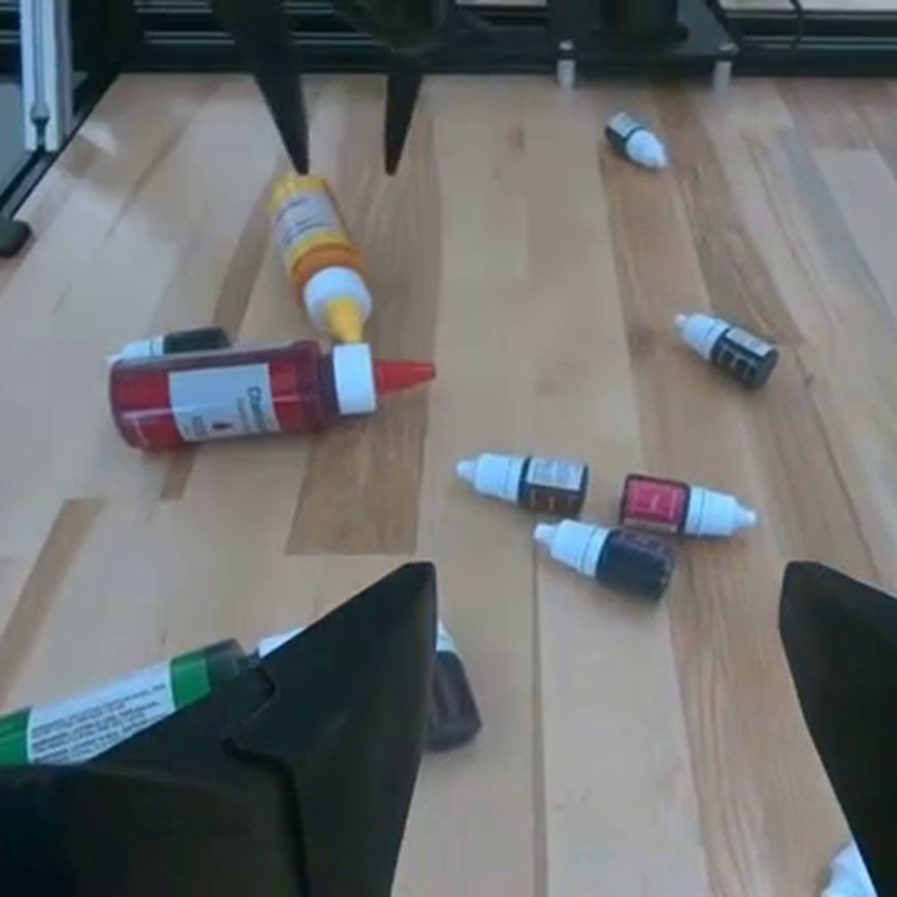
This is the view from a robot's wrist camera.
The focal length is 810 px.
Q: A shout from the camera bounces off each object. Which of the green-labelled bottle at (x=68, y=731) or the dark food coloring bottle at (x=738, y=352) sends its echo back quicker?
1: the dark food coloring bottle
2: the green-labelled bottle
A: 2: the green-labelled bottle
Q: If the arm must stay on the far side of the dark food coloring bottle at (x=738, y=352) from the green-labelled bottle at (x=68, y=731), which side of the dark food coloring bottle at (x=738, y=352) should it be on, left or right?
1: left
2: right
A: 2: right
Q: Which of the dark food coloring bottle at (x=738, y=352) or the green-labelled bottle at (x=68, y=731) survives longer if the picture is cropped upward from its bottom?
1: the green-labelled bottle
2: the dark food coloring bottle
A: 2: the dark food coloring bottle
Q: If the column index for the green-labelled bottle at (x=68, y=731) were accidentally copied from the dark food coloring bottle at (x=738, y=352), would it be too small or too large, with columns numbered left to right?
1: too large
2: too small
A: 1: too large
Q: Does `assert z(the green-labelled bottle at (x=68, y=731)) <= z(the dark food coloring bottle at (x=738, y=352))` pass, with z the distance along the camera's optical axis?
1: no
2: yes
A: 2: yes
